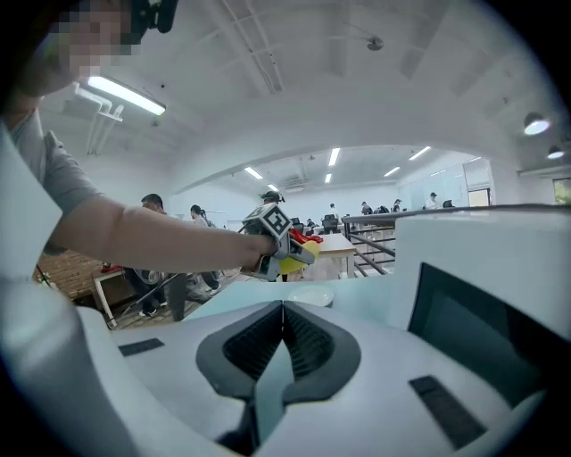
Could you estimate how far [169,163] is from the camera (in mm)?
2461

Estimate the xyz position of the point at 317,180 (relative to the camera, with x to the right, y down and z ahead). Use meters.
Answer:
(1.232, -1.980, 4.996)

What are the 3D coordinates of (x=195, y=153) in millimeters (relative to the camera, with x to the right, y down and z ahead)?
(-1830, -1607, 2238)

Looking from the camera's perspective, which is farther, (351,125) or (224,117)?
(224,117)

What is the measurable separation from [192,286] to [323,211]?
4975 mm

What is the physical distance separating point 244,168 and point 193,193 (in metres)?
1.974

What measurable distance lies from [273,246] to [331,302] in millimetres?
292

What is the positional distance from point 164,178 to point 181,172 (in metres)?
0.517

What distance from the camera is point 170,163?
2442 millimetres

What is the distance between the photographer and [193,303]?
2.053m

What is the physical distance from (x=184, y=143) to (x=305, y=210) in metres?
4.580

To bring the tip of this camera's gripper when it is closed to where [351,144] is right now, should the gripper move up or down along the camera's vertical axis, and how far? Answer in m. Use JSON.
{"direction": "up", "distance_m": 1.363}

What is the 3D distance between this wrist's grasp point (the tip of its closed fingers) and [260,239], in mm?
176

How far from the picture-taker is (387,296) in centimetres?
35.3

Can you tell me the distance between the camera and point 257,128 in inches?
75.38

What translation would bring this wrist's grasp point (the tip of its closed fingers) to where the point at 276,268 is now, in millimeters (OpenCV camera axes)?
(-13, 26, 180)

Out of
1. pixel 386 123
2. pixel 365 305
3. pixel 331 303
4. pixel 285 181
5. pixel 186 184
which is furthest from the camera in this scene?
pixel 285 181

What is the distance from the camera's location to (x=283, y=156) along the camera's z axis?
78.71 inches

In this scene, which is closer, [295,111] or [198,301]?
[295,111]

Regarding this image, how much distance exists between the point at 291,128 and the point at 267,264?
229.1 centimetres

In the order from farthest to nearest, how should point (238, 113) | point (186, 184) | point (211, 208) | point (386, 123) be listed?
point (211, 208)
point (186, 184)
point (238, 113)
point (386, 123)

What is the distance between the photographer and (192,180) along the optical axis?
2.314 meters

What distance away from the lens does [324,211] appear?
17.468ft

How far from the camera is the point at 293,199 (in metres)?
5.538

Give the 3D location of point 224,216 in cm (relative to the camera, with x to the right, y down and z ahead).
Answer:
(-198.9, -49.5, 417.0)

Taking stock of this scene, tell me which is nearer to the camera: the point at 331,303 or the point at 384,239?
the point at 331,303

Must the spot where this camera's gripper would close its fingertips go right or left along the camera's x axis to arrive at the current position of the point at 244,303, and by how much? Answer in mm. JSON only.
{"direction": "left", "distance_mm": 147}
